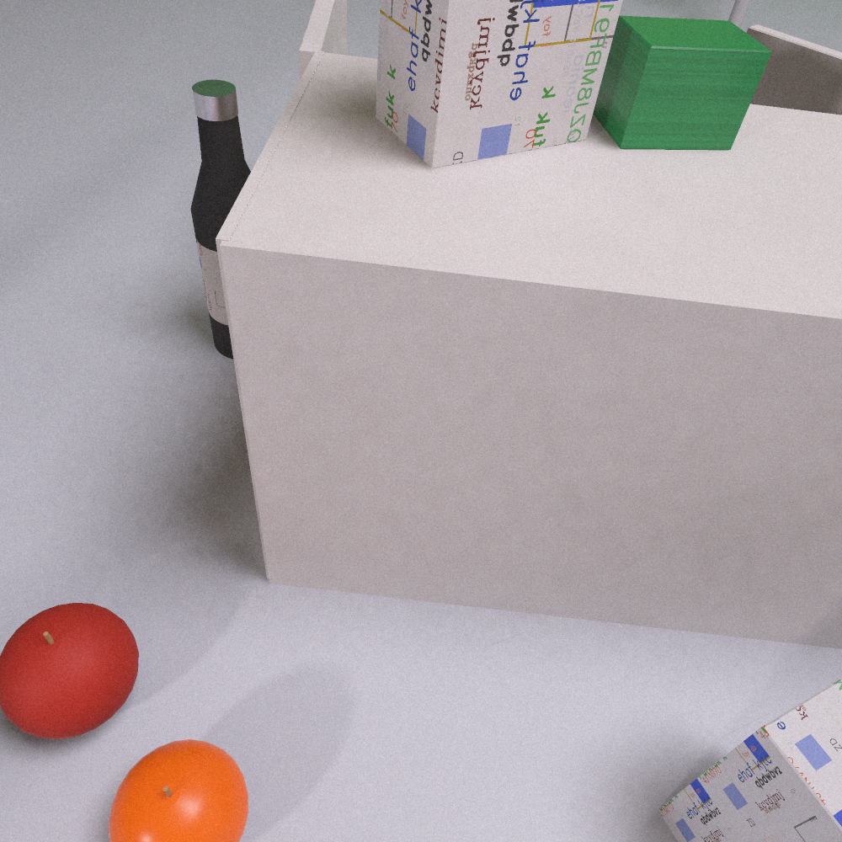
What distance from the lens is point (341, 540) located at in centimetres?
43.1

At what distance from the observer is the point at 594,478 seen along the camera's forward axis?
0.37 m

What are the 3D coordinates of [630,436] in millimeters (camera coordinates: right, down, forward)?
(105, 8, 342)

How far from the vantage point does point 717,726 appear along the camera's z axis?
43.5 centimetres

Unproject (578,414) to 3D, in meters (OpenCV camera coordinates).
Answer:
(0.077, -0.003, 0.334)

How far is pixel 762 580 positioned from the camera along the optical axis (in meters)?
0.43

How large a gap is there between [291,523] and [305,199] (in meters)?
0.20

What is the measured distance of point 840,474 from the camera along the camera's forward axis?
1.149ft

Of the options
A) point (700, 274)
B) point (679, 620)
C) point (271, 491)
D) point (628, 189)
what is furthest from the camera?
point (679, 620)

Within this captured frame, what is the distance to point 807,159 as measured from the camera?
1.272 ft

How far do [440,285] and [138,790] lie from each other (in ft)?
0.92

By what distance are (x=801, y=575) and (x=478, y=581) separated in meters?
0.20

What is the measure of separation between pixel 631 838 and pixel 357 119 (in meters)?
0.43

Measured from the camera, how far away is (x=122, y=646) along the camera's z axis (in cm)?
38.6

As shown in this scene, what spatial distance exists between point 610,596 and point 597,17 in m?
0.34

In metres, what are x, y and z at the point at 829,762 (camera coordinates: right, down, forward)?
(0.175, 0.146, 0.292)

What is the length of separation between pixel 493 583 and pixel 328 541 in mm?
114

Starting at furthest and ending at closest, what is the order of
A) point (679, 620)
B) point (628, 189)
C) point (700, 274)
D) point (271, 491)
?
point (679, 620), point (271, 491), point (628, 189), point (700, 274)

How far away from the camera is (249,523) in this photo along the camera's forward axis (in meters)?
0.51

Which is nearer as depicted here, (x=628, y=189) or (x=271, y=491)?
(x=628, y=189)

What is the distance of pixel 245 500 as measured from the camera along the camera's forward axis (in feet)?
1.72

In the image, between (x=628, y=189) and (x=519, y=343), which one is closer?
(x=519, y=343)

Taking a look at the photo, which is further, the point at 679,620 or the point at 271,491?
the point at 679,620
